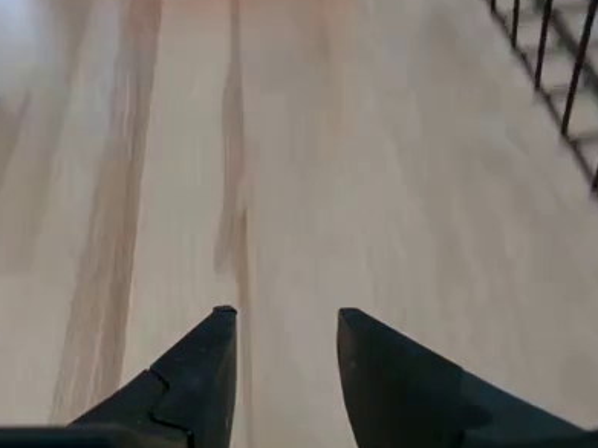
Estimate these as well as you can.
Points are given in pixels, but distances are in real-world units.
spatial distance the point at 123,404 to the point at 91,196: 7.0in
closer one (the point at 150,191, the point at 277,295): The point at 277,295
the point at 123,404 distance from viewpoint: 2.4in
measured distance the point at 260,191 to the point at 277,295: 2.0in
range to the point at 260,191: 8.5in
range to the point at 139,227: 8.2in
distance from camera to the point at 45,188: 8.7in
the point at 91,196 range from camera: 8.6in
